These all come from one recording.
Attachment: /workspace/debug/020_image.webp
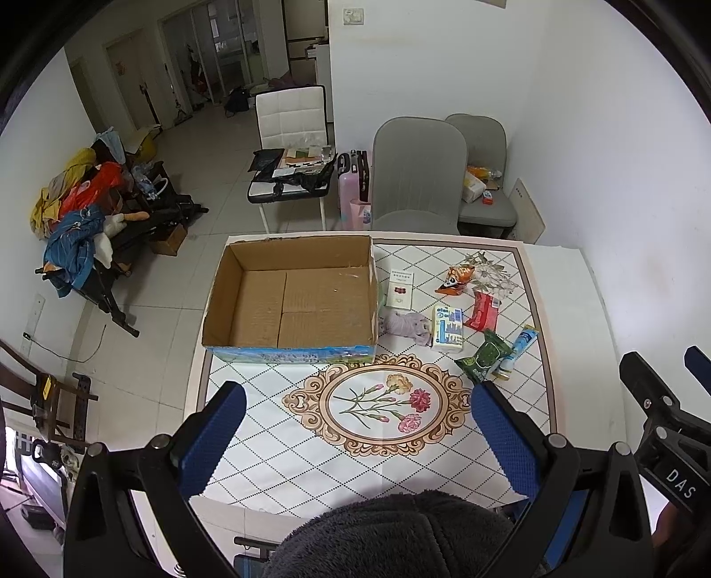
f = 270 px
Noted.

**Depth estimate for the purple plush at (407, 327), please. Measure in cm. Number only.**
55.7

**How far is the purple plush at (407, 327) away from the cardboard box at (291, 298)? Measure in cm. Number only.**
27.5

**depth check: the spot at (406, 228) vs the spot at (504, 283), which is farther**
spot at (406, 228)

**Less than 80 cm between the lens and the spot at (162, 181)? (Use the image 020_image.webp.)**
no

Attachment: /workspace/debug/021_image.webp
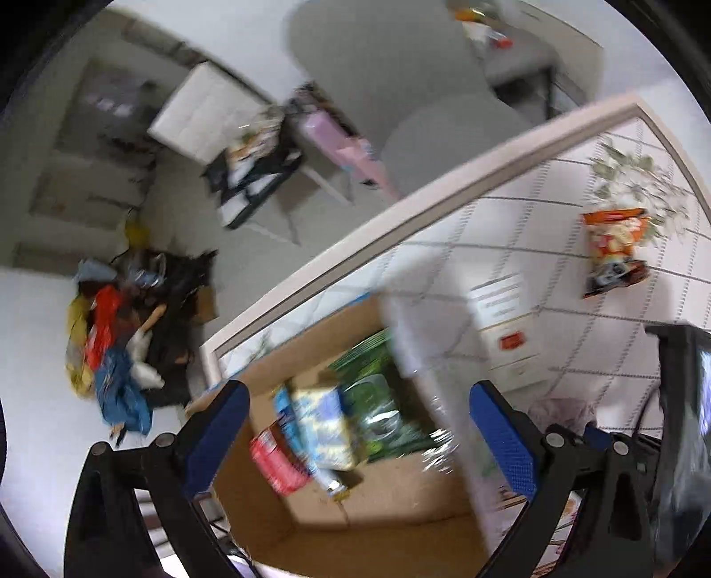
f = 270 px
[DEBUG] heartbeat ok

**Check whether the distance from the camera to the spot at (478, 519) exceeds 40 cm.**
no

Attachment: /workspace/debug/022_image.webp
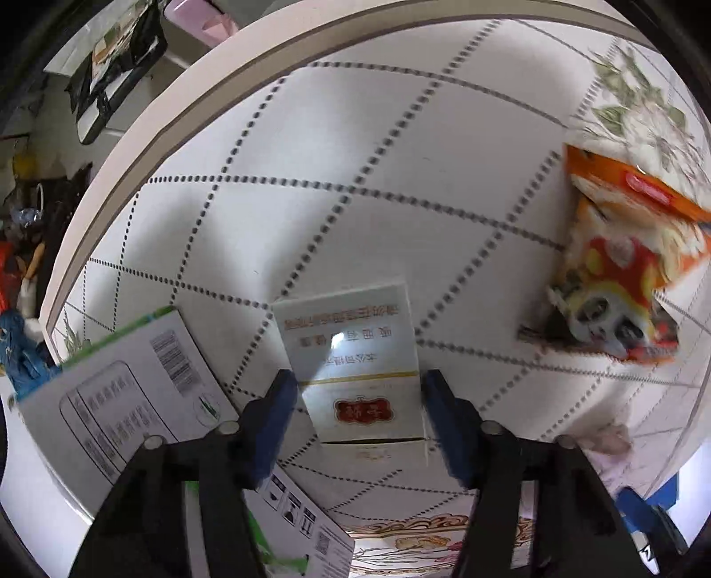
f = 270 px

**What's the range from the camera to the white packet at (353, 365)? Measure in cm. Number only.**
9.5

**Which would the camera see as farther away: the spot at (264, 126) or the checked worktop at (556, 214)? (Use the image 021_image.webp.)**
spot at (264, 126)

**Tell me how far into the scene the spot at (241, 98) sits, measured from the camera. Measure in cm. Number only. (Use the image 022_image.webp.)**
7.3

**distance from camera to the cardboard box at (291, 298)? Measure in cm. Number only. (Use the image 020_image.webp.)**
63.0

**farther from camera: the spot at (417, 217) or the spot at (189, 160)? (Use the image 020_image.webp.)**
spot at (189, 160)

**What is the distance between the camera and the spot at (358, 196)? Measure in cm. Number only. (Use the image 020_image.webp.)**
130.5

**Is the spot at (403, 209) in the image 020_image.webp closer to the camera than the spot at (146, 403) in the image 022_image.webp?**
no

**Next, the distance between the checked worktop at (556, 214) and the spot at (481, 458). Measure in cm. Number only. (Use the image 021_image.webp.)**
26.2

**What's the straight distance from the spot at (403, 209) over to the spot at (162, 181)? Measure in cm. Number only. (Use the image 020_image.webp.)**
202.5

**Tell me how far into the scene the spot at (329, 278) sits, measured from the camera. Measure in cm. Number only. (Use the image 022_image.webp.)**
9.0

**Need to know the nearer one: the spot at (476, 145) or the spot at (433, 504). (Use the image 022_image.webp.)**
spot at (476, 145)

